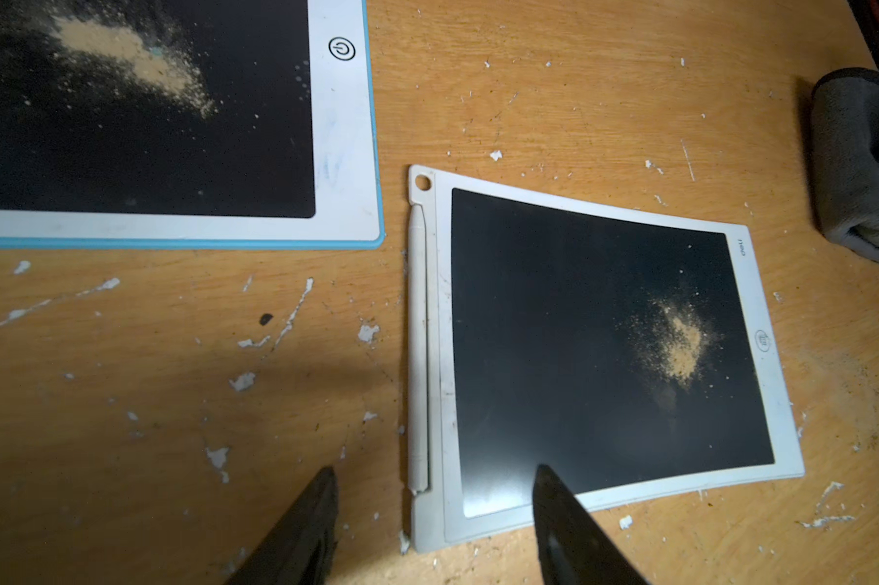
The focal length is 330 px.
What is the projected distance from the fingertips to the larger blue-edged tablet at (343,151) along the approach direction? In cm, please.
10.1 cm

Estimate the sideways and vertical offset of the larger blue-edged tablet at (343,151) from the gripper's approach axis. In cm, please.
left 3.8 cm, up 7.5 cm

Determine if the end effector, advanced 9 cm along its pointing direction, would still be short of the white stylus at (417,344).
no

